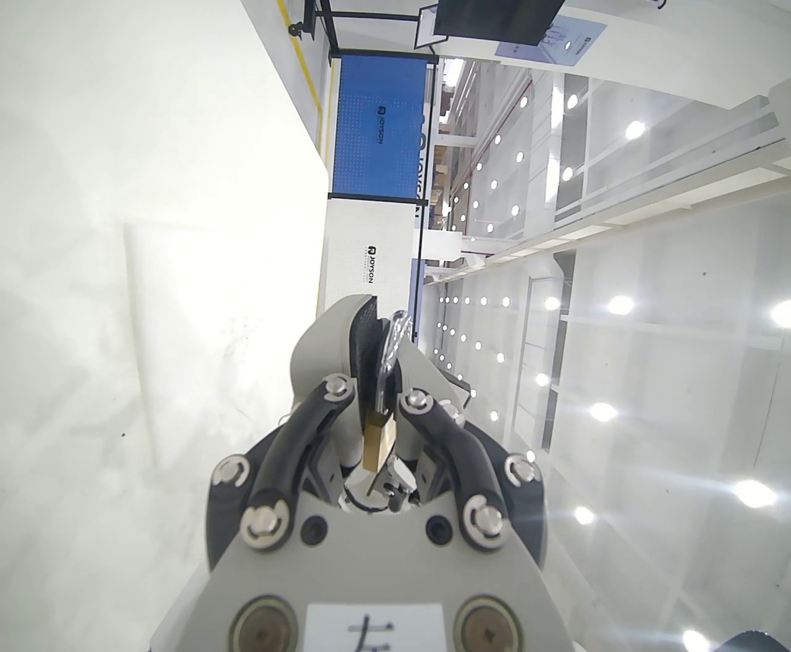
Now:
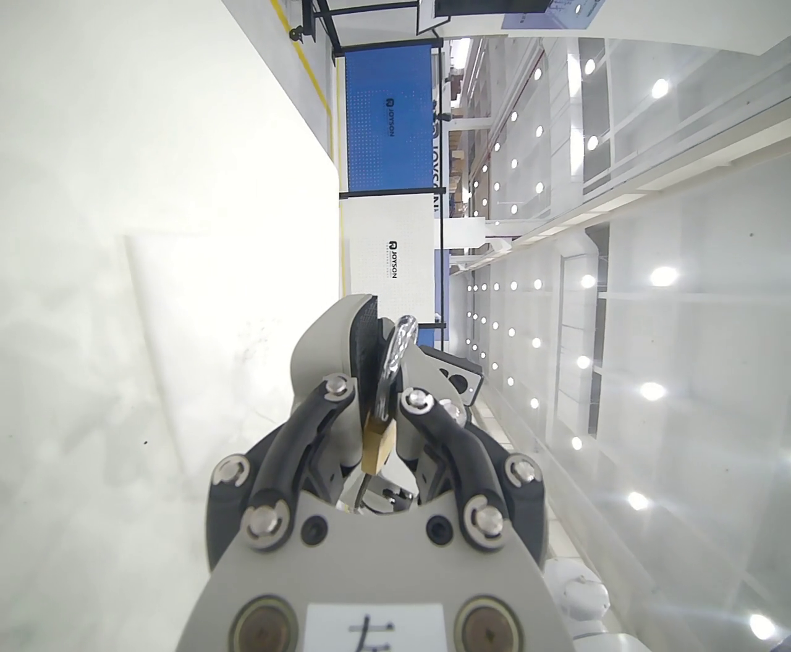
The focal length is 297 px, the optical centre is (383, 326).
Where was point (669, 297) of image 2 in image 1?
[625, 325]
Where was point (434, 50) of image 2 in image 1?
[429, 66]
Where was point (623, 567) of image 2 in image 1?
[567, 578]
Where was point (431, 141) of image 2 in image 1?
[418, 152]
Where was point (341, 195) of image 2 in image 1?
[328, 196]
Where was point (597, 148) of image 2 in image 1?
[571, 179]
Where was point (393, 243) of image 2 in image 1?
[372, 248]
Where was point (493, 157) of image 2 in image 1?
[474, 176]
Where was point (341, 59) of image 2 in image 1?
[337, 61]
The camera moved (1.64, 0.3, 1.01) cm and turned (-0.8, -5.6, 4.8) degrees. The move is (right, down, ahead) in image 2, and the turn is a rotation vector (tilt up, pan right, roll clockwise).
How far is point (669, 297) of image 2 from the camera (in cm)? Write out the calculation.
In image 1: (625, 325)
Lens distortion: too large to triangulate
Estimated depth ~ 522.7 cm
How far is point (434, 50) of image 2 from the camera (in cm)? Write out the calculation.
In image 1: (429, 66)
Lens distortion: too large to triangulate
Estimated depth ~ 268.3 cm
